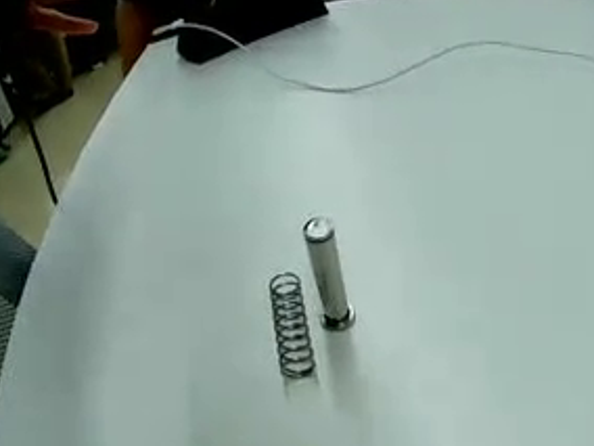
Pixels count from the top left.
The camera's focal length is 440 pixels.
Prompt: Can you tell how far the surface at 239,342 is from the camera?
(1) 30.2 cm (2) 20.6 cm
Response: 2

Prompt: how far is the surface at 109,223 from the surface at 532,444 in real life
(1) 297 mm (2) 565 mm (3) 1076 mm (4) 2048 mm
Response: 1

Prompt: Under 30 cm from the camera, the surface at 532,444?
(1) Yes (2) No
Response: 1

